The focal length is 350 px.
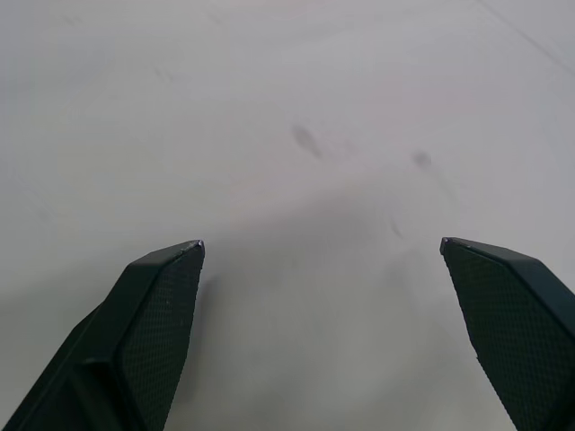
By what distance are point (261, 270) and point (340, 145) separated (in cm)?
6.7

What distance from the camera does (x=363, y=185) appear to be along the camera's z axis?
138 mm

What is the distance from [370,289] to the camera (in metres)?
0.114

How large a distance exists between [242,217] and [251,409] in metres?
0.058

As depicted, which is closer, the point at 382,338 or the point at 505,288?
the point at 505,288

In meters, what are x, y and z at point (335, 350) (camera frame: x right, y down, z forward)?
(0.014, 0.040, 0.103)

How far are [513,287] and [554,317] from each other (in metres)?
0.010

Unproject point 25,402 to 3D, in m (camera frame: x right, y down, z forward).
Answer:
(-0.042, 0.030, 0.054)

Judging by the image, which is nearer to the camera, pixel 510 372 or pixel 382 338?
pixel 510 372

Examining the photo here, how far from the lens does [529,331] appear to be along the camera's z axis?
0.216ft

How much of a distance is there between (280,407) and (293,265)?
0.137ft

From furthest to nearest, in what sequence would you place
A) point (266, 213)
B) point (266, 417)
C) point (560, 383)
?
point (266, 213) → point (266, 417) → point (560, 383)

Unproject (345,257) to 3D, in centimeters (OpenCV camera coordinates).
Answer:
(1.9, 1.5, 12.0)

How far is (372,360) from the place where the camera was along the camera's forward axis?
10.2cm

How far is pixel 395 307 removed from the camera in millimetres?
111

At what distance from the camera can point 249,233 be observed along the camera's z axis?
0.118 meters

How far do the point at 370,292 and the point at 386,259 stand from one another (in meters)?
0.014

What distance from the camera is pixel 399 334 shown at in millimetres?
106

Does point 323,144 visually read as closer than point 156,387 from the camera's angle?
No

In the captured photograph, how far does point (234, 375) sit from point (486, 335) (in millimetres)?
63

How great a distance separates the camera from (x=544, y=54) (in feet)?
0.731

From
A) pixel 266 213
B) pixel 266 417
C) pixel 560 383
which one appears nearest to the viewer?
pixel 560 383

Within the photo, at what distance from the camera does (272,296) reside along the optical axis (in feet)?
0.357
